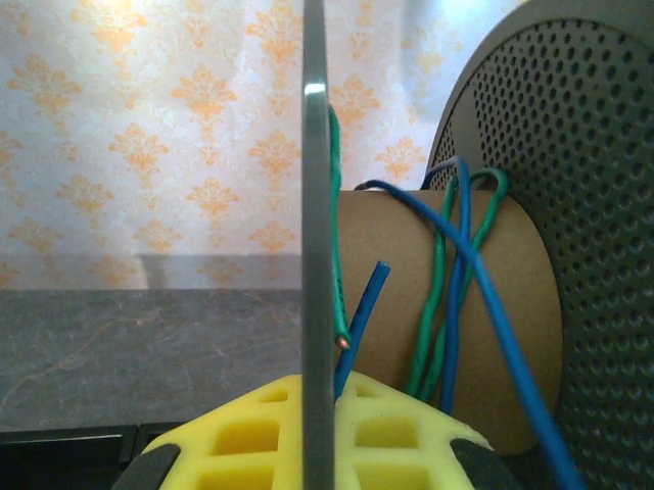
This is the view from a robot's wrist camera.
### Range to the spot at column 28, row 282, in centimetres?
About 53.1 centimetres.

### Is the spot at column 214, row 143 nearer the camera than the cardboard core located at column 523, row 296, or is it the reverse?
The cardboard core located at column 523, row 296.

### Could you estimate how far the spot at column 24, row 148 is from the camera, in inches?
About 15.9 inches.

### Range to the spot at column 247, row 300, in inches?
About 22.3 inches.

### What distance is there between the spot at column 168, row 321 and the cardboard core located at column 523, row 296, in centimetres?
About 48.7 centimetres.

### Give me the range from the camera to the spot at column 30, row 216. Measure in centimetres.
About 46.2 centimetres.

